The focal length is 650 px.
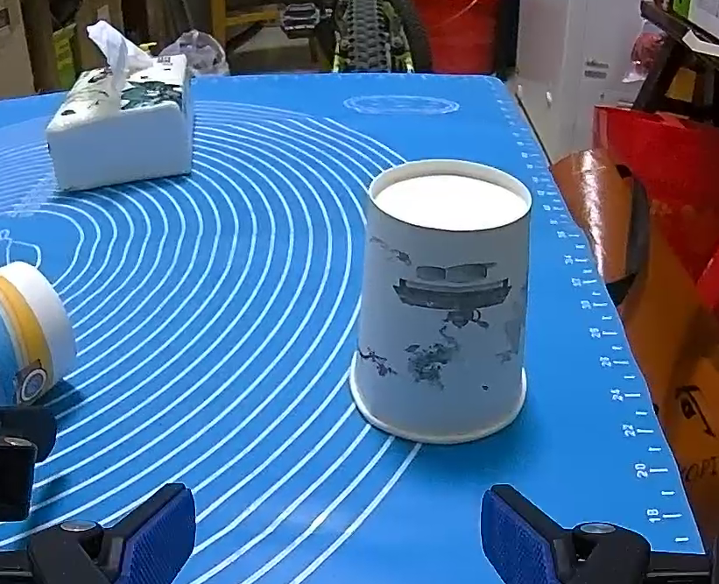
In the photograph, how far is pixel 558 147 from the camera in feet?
4.79

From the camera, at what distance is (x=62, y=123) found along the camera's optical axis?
14.28 inches

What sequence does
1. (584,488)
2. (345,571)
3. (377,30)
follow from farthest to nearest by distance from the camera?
(377,30) > (584,488) > (345,571)

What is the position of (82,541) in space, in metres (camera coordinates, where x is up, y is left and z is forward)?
(-0.038, 0.043, 0.089)

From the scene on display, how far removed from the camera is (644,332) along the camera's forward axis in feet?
1.88

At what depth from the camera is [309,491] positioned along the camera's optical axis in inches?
7.72

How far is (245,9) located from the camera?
6.769 feet

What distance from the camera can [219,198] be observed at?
14.53 inches

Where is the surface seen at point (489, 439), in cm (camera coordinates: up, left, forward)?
(-4.9, -4.4, 21.3)

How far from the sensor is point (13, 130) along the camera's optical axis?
1.678ft

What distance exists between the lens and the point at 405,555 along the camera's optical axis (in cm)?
17.6

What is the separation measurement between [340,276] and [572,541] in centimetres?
21.4

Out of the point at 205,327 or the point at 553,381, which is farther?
the point at 205,327

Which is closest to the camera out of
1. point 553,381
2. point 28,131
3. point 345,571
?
point 345,571

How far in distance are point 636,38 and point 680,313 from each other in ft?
2.70

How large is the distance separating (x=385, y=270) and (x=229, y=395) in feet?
0.27

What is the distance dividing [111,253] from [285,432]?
162 mm

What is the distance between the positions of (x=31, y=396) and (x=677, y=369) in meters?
0.57

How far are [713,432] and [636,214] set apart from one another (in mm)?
225

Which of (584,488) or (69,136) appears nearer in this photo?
(584,488)

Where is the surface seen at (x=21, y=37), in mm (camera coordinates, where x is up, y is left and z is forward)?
(544, 695, 1159)

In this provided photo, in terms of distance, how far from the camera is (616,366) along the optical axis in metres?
0.24

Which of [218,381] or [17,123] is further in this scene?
[17,123]
